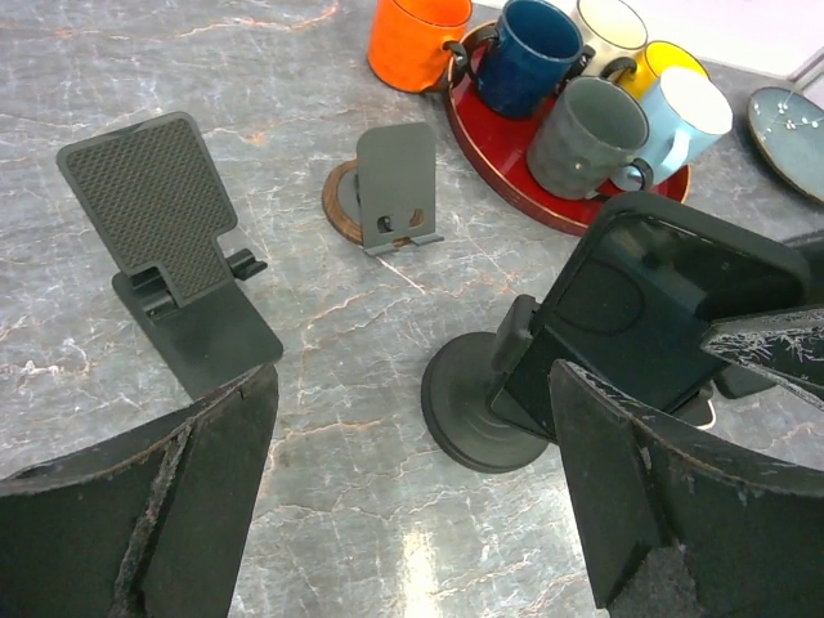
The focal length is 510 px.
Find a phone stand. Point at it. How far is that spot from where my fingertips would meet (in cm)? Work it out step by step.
Where the fingertips would meet: at (413, 374), depth: about 14.9 cm
Phone stand: at (379, 196), depth: about 39.5 cm
Ahead = object depth - fingertip depth = 39.5 - 14.9 = 24.6 cm
Right of the fingertips: about -2.9 cm
Down from the fingertips: about -10.8 cm
Straight-line distance = sqrt(ahead^2 + right^2 + down^2) = sqrt(24.6^2 + (-2.9)^2 + (-10.8)^2) = 27.0 cm
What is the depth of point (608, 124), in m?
0.492
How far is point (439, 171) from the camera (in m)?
0.491
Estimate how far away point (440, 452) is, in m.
0.376
